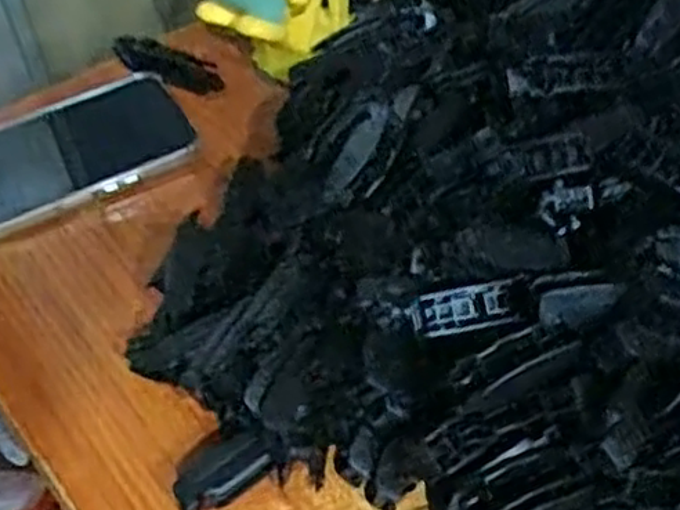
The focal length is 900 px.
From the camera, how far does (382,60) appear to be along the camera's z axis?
495 mm

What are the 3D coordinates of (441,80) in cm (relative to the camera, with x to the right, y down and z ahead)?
(5.0, -8.5, 43.6)

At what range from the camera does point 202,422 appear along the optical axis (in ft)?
1.277

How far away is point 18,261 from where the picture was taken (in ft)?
1.524

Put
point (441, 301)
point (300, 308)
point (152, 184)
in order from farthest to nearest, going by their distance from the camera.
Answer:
point (152, 184)
point (300, 308)
point (441, 301)

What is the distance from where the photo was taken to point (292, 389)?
0.359 m

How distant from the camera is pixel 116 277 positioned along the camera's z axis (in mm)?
453

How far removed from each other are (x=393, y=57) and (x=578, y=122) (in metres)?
0.148

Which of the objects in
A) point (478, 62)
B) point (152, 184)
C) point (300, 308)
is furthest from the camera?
point (152, 184)

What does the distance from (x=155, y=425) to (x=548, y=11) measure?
26.9 cm

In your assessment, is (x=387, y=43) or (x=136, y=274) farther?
(x=387, y=43)

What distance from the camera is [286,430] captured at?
35.6cm

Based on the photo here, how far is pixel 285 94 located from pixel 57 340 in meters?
0.201

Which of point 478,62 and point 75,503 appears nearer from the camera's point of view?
point 75,503

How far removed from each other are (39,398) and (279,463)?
117 millimetres

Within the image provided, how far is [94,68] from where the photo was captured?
1.871 ft

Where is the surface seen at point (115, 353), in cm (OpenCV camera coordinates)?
(-10.2, 4.4, 41.6)

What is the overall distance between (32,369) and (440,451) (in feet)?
0.634

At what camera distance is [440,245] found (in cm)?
34.8

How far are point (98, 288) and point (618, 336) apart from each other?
25.5 centimetres

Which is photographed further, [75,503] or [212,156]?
[212,156]

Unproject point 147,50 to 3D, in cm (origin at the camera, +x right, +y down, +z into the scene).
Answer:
(-11.7, -12.5, 54.8)

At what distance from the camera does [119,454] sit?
1.265 feet
